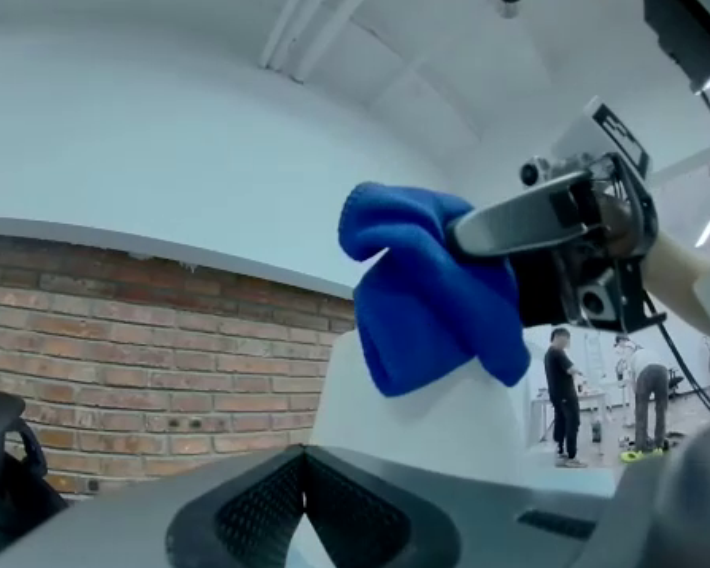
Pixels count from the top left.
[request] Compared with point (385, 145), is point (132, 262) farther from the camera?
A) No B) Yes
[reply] A)
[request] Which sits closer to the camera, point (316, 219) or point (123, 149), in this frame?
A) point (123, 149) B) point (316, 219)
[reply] A)
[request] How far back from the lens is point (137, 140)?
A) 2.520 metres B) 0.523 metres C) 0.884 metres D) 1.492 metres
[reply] B)
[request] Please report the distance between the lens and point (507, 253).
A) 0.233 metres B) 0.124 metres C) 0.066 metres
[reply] B)
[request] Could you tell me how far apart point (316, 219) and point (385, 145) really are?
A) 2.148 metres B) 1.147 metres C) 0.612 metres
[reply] B)
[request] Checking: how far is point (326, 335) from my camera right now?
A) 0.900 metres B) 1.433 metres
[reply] A)
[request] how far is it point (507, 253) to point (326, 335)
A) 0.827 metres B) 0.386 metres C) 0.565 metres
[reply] A)
